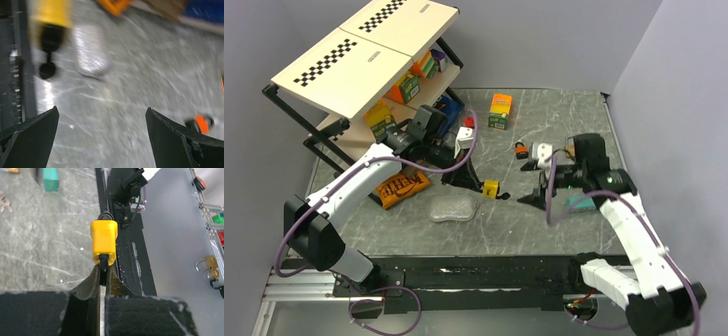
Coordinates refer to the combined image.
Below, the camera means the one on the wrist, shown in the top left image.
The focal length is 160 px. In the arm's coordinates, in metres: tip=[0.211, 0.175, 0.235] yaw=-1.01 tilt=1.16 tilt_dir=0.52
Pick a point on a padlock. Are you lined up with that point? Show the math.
Padlock: pixel (53, 13)
Going straight down, the gripper lands at: (96, 128)
Error right in the image: about -0.042 m
Error up in the image: about 0.069 m
Image right, in the arm's axes = (cos(yaw), sin(yaw)) = (cos(-1.01), sin(-1.01)) = (0.532, -0.847)
Image up, in the arm's axes = (-sin(yaw), cos(yaw)) = (0.847, 0.532)
Move = error right * image right + error up * image up = -0.042 * (0.532, -0.847) + 0.069 * (0.847, 0.532) = (0.036, 0.072) m
New position = tip + move = (0.211, 0.175) + (0.036, 0.072) = (0.247, 0.247) m
Distance to move = sqrt(0.036^2 + 0.072^2) = 0.080 m
Lined up (within 0.02 m)? 0.080 >= 0.02, so no
